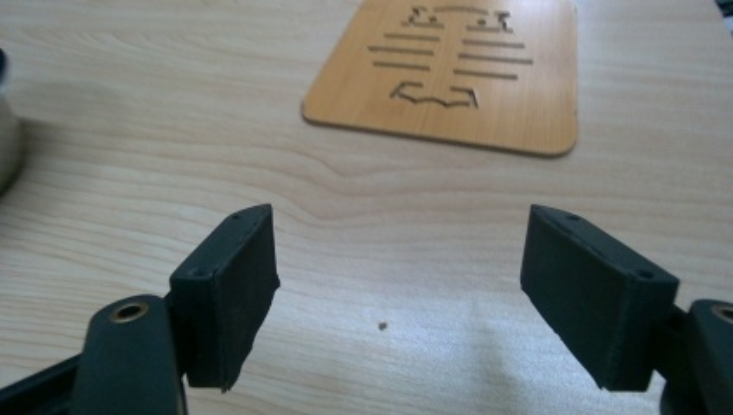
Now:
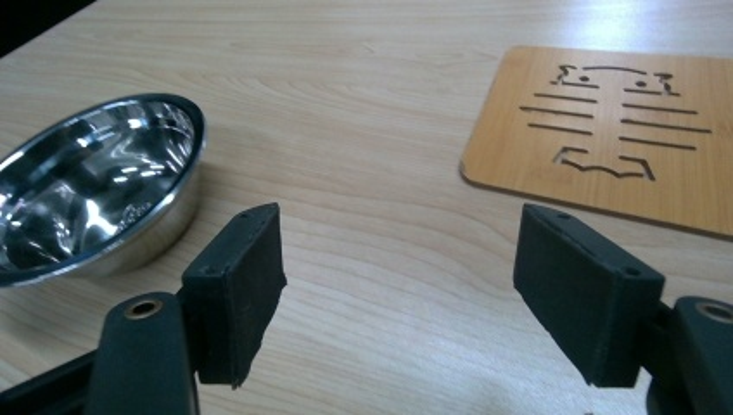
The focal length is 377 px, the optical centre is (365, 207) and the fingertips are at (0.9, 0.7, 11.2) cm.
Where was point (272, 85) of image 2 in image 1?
[126, 39]
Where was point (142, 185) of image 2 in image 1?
out of view
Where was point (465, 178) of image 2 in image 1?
[305, 118]
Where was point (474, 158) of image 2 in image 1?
[316, 98]
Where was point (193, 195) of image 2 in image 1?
[12, 154]
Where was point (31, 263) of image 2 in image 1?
out of view
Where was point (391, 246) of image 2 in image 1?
[222, 188]
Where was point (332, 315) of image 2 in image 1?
[150, 260]
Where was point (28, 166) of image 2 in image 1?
out of view
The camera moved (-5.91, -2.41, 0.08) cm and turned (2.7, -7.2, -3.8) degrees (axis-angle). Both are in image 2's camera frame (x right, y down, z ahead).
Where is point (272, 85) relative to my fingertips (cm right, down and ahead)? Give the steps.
Same point in image 1: (126, 39)
Lens distortion: small
Without the rotation = (126, 39) rotated by (-2.7, 7.2, 3.8) degrees = (201, 57)
Shift in x = 201 − 272 = -71 px
Pixels from centre = 201 − 365 = -164 px
Depth = (focal length × move right − pixels from centre × move ahead) / shift = (377 × (-5.91) − (-164) × 0.08) / (-71) = (-2228.07 − (-13.12)) / (-71) = -2214.95 / (-71) = 31.2 cm
Right of the camera = (x − centre x) × depth / focal length = (272 − 365) × 31.2 / 377 = -7.7 cm
Down from the camera = (y − centre y) × depth / focal length = (85 − 207) × 31.2 / 377 = -10.1 cm
From the fingertips = (right, down, depth) − fingertips = (-7.7, -10.1, 31.2) − (0.9, 0.7, 11.2) = (-8.6, -10.8, 20.0) cm
Is that point where the fingertips would close? no
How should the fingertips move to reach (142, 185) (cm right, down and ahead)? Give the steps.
Same point in image 1: out of view, so can't triangulate
Estimated depth ≈ 24.5 cm
Right of the camera = (x − centre x) × depth / focal length = (142 − 365) × 24.5 / 377 = -14.5 cm
Down from the camera = (y − centre y) × depth / focal length = (185 − 207) × 24.5 / 377 = -1.4 cm
From the fingertips = (right, down, depth) − fingertips = (-14.5, -1.4, 24.5) − (0.9, 0.7, 11.2) = (-15.4, -2.1, 13.3) cm
Is that point where the fingertips would close? no
